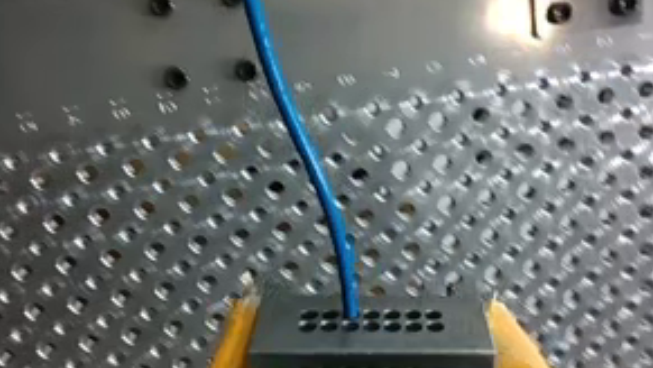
| depth reading for the point at (375,221) (inches) | 12.7 |
| the point at (375,221)–the point at (474,133) distance (inches) | 2.4 |
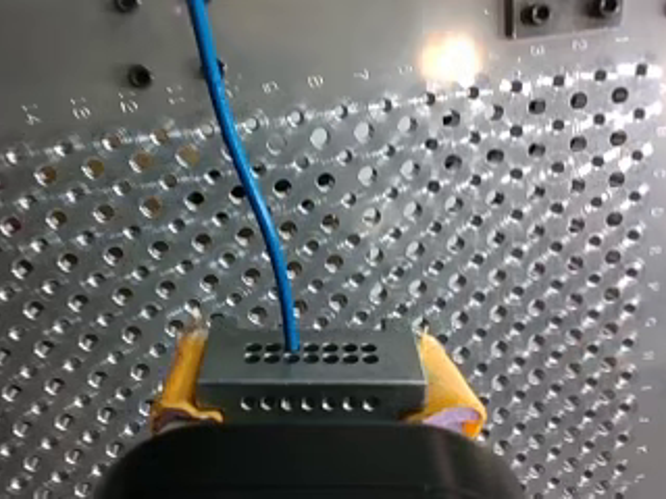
| depth reading for the point at (44,356) (inches) | 11.4 |
| the point at (535,117)–the point at (569,410) distance (inches) | 6.3 |
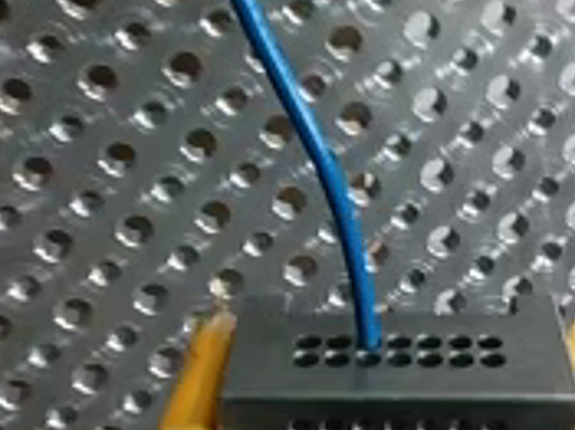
| depth reading for the point at (202,54) (inches) | 9.6 |
| the point at (395,86)–the point at (300,231) distance (inches) | 1.8 |
